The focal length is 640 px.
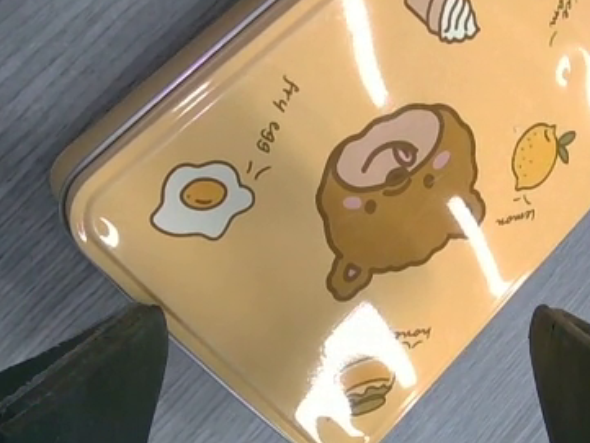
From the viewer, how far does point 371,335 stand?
178 mm

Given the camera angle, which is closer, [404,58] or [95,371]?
[95,371]

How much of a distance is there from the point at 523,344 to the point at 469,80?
155 millimetres

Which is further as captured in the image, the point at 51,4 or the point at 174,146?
the point at 51,4

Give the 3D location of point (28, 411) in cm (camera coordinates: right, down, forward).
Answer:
(-3.5, 2.5, 8.9)

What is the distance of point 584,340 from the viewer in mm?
110

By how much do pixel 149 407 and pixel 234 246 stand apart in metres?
0.04

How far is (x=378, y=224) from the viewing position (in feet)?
0.56

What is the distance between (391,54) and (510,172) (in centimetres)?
5.3

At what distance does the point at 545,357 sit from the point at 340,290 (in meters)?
0.06

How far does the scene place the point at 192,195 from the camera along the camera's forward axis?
0.15 m

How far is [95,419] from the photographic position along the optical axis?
110 millimetres

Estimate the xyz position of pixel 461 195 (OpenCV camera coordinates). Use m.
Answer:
(0.047, -0.007, 0.179)

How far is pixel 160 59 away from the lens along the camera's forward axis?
0.638 feet

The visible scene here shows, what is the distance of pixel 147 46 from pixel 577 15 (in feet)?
0.41

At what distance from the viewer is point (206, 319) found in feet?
0.52

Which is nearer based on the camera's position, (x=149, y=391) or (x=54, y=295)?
(x=149, y=391)

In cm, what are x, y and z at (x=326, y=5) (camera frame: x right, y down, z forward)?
(0.7, -5.0, 15.0)

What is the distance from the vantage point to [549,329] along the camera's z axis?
0.420 feet

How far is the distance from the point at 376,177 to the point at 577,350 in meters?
0.07

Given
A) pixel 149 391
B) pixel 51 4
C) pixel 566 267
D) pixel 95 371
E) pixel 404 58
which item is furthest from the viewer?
pixel 566 267

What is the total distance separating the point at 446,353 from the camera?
0.19 metres

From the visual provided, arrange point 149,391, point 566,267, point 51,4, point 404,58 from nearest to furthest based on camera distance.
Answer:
point 149,391
point 404,58
point 51,4
point 566,267
